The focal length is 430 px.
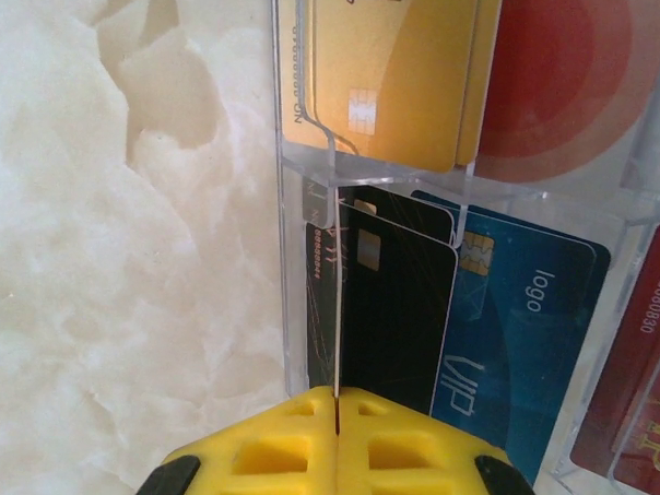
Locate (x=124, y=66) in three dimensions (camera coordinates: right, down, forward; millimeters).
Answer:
(-53, -46, 109)

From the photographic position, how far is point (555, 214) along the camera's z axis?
9.7cm

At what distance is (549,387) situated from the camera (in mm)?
112

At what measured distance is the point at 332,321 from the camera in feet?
0.417

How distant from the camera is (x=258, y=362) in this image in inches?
6.46

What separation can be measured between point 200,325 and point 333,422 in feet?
0.286

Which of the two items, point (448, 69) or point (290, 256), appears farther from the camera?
point (290, 256)

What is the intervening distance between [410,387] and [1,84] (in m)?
0.130

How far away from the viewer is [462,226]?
0.349 ft

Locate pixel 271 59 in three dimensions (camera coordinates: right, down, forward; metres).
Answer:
(-0.016, -0.053, 0.121)

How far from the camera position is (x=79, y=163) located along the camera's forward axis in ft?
0.375

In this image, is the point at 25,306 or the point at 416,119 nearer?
the point at 416,119

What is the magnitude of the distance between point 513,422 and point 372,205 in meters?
0.075

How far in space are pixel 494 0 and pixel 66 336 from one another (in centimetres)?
14.5

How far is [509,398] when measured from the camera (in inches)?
4.75

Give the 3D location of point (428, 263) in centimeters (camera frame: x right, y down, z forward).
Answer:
(2.5, 0.4, 10.7)

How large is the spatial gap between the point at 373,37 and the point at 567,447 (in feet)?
0.440

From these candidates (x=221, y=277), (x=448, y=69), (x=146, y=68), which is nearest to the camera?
(x=448, y=69)

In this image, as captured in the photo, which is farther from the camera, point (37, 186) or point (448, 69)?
point (37, 186)

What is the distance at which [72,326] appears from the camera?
13.2cm

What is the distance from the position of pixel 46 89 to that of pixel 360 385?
0.118 meters

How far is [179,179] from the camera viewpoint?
0.412ft

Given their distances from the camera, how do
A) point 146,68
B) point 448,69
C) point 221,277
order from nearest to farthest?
point 448,69 → point 146,68 → point 221,277
